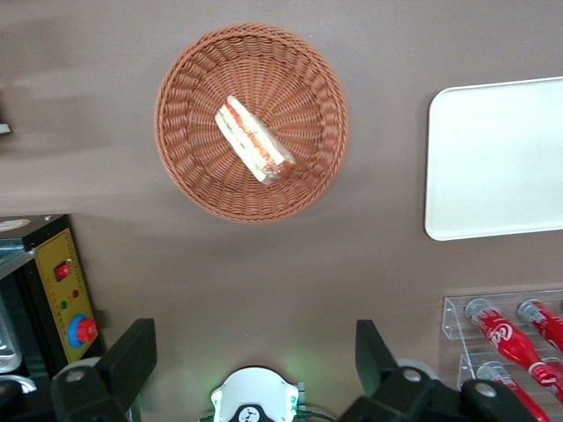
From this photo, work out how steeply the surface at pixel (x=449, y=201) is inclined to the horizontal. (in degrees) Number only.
0

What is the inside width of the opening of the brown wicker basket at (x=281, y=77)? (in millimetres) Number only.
272

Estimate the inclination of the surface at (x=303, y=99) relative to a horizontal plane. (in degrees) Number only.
2

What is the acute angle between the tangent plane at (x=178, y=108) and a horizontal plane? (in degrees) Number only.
60

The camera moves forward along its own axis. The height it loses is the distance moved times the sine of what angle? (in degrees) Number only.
72

